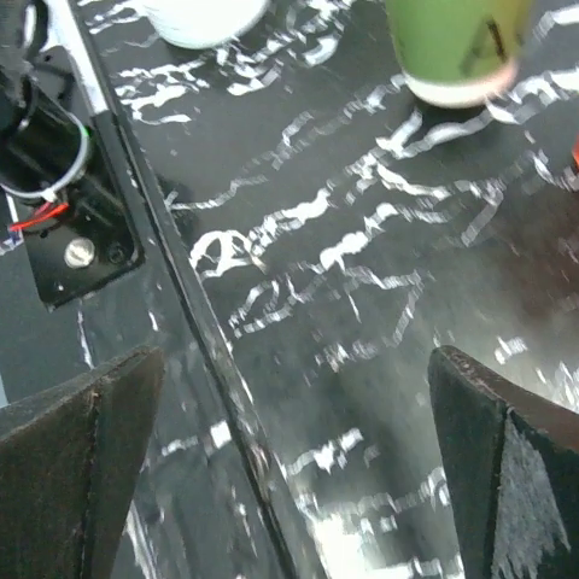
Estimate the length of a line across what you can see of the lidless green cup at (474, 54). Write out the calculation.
True span: about 6.0 cm
Edges: (397, 54), (518, 54)
Span in the image = 518 - 397 = 121 px
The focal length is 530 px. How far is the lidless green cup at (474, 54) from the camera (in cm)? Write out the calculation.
Depth = focal length * true span / span in the image = 530 * 6.0 / 121 = 26.3 cm
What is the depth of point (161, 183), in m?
0.337
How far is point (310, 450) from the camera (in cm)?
26.8
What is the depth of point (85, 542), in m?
0.102
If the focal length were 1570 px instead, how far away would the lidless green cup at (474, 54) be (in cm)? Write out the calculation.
Depth = focal length * true span / span in the image = 1570 * 6.0 / 121 = 77.9 cm
